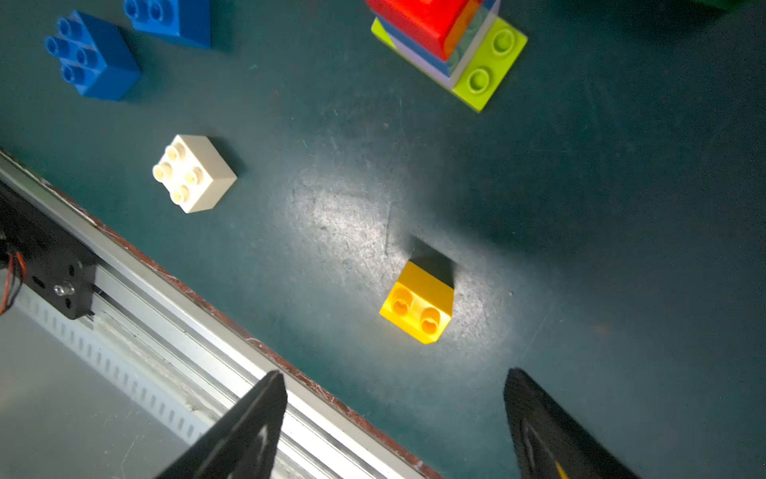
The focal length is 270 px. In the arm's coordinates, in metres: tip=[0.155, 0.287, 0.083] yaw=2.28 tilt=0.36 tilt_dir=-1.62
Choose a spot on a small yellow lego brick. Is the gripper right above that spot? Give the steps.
Small yellow lego brick: at (419, 301)
Spot straight below the gripper: (412, 325)
Offset right in the image ≈ 0.003 m
Offset up in the image ≈ 0.011 m
Image right, in the arm's axes = (cos(yaw), sin(yaw)) = (cos(2.28), sin(2.28)) = (-0.651, 0.759)
Image up, in the arm's axes = (-sin(yaw), cos(yaw)) = (-0.759, -0.651)
Move = offset right × image right + offset up × image up = 0.003 × (-0.651, 0.759) + 0.011 × (-0.759, -0.651) = (-0.010, -0.005) m
New position = tip + move = (0.155, 0.287) + (-0.010, -0.005) = (0.145, 0.282) m
Length of the move = √((-0.010)² + (-0.005)²) = 0.011 m
Lined up (within 0.02 m)? 0.011 < 0.02, so yes
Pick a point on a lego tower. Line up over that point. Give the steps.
Lego tower: at (453, 37)
Spot straight below the gripper: (412, 325)
Offset right in the image ≈ 0.014 m
Offset up in the image ≈ 0.109 m
Image right, in the arm's axes = (cos(yaw), sin(yaw)) = (cos(2.28), sin(2.28)) = (-0.651, 0.759)
Image up, in the arm's axes = (-sin(yaw), cos(yaw)) = (-0.759, -0.651)
Move = offset right × image right + offset up × image up = 0.014 × (-0.651, 0.759) + 0.109 × (-0.759, -0.651) = (-0.092, -0.060) m
New position = tip + move = (0.155, 0.287) + (-0.092, -0.060) = (0.063, 0.227) m
Length of the move = √((-0.092)² + (-0.060)²) = 0.110 m
Lined up before the move (within 0.02 m)? 0.110 ≥ 0.02, so no
